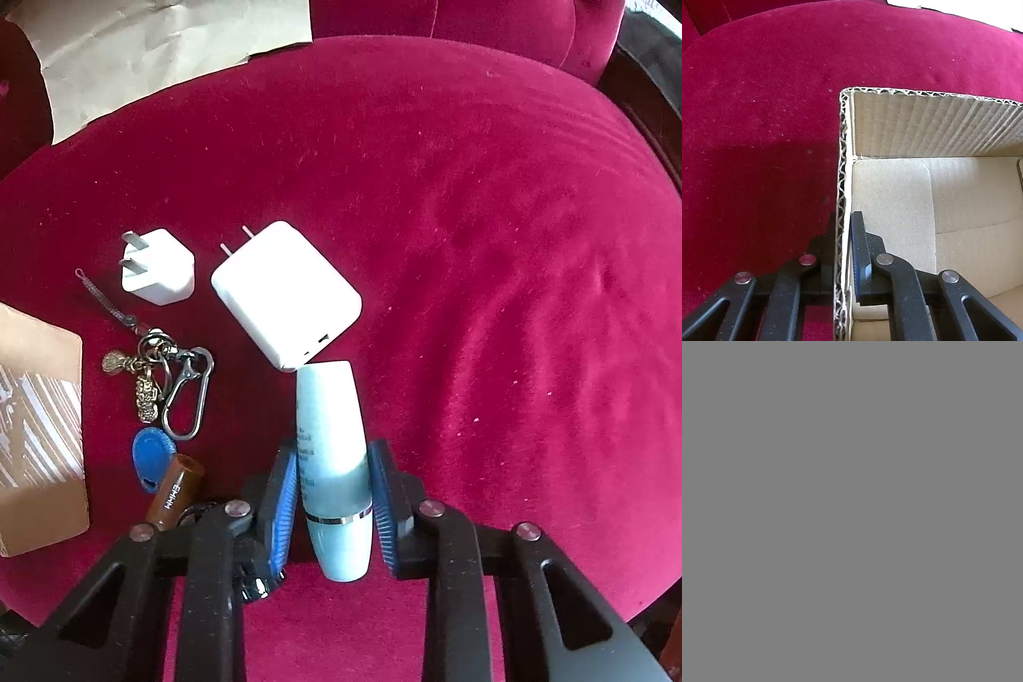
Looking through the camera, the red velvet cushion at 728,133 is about 15.8 cm away.
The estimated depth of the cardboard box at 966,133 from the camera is 11.5 cm.
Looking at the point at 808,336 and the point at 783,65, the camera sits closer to the point at 808,336.
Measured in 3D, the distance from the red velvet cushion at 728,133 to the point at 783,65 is 9.0 cm.
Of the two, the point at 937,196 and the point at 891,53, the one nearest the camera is the point at 937,196.
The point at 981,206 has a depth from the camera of 13.0 cm.
